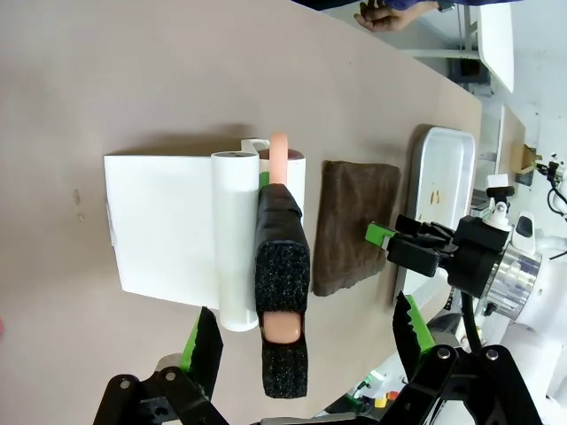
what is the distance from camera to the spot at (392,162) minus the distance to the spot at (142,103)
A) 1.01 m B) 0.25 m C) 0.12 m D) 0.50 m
B
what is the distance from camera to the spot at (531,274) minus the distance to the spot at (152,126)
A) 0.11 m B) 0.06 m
B
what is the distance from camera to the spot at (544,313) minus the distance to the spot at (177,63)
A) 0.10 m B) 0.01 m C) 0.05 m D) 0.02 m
C
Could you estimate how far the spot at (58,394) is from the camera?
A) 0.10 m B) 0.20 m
B
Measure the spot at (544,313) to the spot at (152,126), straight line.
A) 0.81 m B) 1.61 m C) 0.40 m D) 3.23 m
C
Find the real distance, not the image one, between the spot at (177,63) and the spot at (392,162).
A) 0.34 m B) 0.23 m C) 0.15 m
A
